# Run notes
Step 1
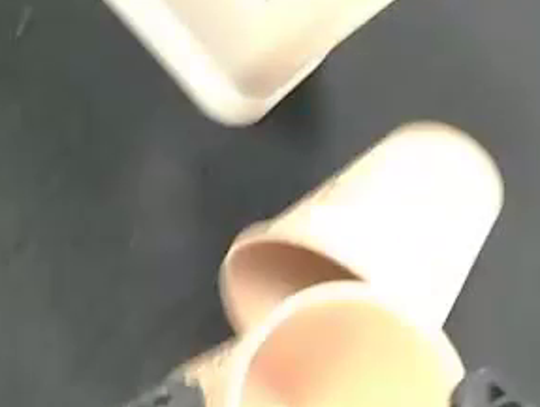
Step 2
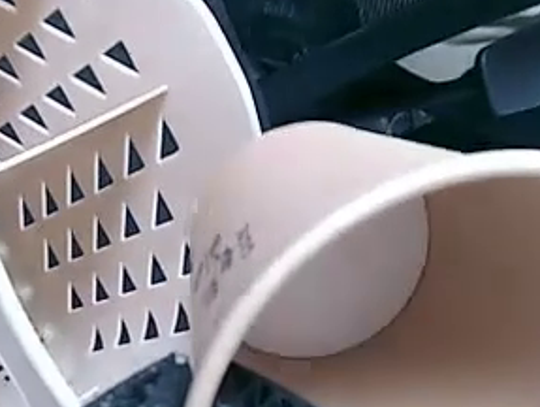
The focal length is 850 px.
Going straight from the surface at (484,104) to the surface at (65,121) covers 61.4 centimetres.
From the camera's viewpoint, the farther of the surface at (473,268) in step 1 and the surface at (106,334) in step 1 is the surface at (473,268) in step 1.
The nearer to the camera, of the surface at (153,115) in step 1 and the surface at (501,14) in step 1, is the surface at (153,115) in step 1.
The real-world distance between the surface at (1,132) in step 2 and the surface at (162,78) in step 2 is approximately 7.6 centimetres.
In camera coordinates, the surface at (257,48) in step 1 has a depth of 30.3 centimetres.
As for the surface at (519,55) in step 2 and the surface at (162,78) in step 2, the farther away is the surface at (519,55) in step 2.
